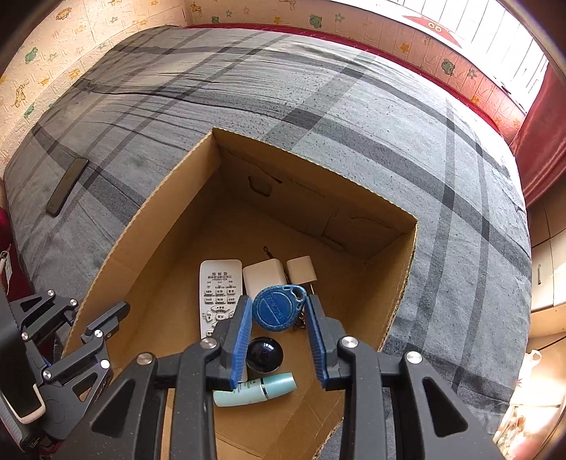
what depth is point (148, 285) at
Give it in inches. I'd estimate 8.1 in.
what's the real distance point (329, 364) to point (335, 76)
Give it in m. Looks like 0.606 m.
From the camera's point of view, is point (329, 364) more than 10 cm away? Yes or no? no
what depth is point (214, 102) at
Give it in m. Roughly 0.378 m.
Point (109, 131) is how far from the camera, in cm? 35.1 cm.
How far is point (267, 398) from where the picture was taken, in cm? About 17.8 cm.
